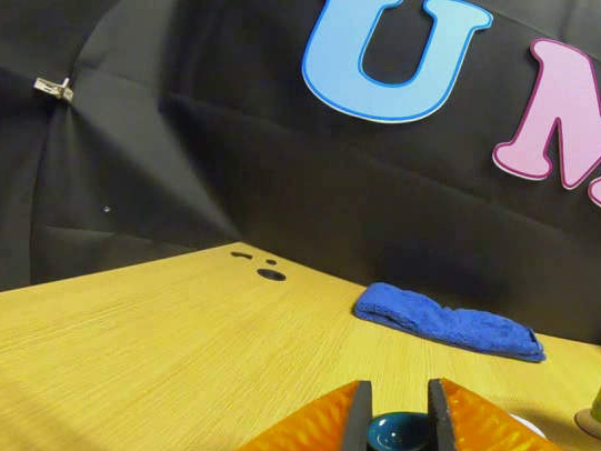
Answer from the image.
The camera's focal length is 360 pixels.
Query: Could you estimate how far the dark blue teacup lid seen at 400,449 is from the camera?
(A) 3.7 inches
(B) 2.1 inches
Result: (A) 3.7 inches
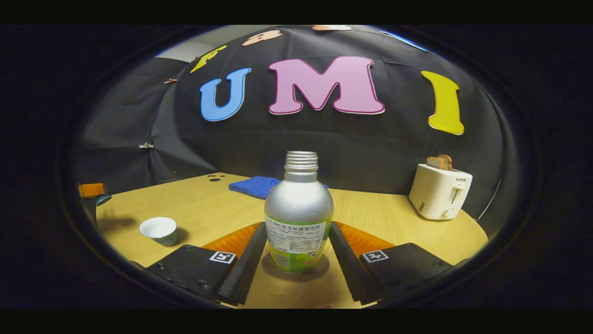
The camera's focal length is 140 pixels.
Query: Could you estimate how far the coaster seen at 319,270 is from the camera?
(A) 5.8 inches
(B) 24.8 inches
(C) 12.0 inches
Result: (A) 5.8 inches
